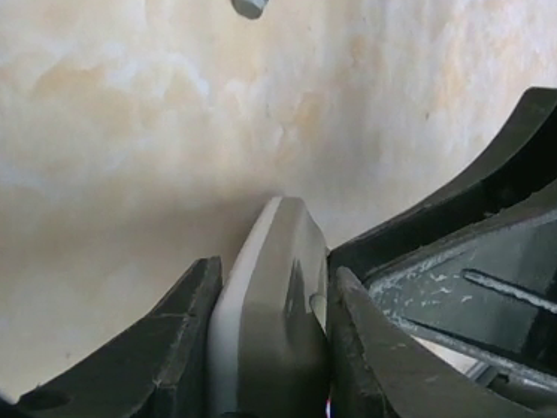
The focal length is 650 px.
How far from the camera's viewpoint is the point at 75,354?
0.166 meters

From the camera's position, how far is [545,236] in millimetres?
207

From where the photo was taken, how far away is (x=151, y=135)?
179mm

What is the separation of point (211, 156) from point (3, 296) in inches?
3.13

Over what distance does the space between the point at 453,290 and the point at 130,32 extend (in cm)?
12.2

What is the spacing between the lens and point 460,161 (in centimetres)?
42.2

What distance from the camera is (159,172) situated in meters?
0.184

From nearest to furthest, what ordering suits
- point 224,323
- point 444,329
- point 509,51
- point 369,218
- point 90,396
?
point 90,396
point 224,323
point 444,329
point 369,218
point 509,51

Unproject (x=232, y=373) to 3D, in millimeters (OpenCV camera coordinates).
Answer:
(-8, 27, 106)

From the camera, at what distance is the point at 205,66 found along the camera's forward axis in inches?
7.66

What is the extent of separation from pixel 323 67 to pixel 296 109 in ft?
0.082

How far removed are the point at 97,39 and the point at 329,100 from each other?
0.404ft

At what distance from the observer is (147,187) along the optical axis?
18.0 cm

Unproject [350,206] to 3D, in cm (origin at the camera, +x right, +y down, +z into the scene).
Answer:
(3.2, -0.1, 29.2)

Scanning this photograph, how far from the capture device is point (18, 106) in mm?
143

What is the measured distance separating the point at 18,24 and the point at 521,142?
17.8cm

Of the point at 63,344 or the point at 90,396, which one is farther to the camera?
the point at 63,344

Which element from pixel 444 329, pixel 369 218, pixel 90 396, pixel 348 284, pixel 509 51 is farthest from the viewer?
pixel 509 51

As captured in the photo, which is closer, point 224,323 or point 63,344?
point 224,323

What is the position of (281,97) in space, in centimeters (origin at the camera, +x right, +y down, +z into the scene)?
(0.1, -4.0, 23.2)

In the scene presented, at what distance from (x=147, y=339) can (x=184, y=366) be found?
12mm

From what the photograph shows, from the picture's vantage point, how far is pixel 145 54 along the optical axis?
174 millimetres

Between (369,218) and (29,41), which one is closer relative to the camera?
(29,41)
